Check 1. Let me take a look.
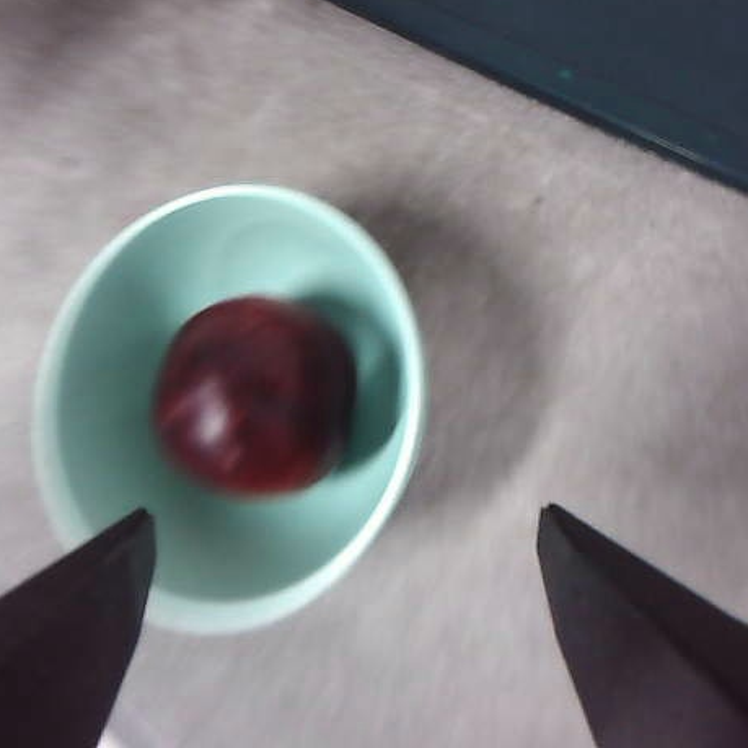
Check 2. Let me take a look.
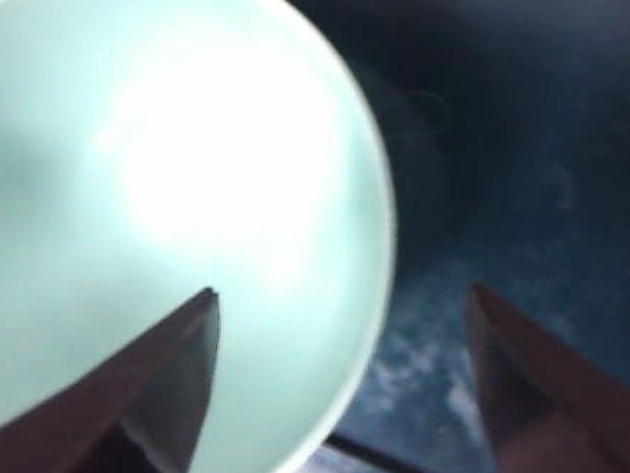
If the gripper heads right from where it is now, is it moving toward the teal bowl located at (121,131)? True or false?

False.

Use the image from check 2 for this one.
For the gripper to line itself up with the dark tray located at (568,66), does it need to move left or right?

Right.

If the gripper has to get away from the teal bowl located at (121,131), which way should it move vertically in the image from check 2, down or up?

Down.

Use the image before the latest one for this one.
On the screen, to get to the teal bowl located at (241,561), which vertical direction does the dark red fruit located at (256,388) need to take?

Down.

